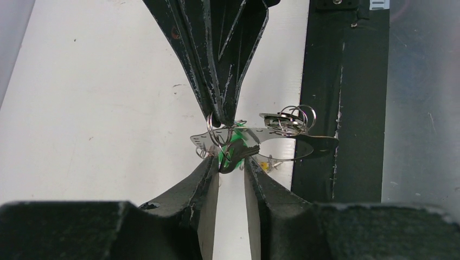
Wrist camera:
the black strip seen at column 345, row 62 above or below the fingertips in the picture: above
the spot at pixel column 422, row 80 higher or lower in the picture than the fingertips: higher
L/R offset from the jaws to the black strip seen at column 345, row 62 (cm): 18.8 right
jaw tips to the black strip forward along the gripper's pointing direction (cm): 25.9
